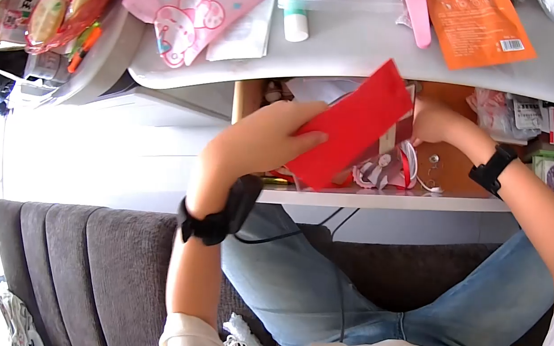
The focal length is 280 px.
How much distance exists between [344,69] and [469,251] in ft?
1.363

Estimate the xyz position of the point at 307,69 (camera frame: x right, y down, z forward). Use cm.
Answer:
(3.3, -12.2, 30.7)

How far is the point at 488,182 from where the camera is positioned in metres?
0.234

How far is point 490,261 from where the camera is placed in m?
0.367

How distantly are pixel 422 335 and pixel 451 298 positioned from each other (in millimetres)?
99

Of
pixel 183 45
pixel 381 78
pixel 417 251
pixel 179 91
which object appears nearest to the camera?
pixel 381 78

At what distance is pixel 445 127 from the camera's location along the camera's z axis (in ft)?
0.890

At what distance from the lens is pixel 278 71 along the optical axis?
31.6cm

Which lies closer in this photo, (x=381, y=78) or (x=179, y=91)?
(x=381, y=78)

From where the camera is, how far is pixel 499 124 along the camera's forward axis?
0.966 feet

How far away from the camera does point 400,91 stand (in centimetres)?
27.3

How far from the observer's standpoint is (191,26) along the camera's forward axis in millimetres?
317

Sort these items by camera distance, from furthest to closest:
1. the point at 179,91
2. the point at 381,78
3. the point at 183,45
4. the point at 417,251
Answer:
the point at 179,91 → the point at 417,251 → the point at 183,45 → the point at 381,78

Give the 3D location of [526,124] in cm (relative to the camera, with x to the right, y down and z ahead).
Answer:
(34.6, -7.5, 26.3)

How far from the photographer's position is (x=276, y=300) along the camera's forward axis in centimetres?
39.5

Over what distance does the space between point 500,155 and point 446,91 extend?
0.196m

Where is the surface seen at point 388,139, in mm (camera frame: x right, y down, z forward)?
(139, -43, 326)

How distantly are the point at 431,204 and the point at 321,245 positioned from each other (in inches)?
9.80

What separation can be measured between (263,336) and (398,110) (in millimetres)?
467

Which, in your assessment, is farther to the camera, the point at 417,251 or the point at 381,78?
the point at 417,251

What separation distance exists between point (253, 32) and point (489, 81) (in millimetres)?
297

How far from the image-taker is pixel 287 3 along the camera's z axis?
0.923 ft

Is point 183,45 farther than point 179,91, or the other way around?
point 179,91
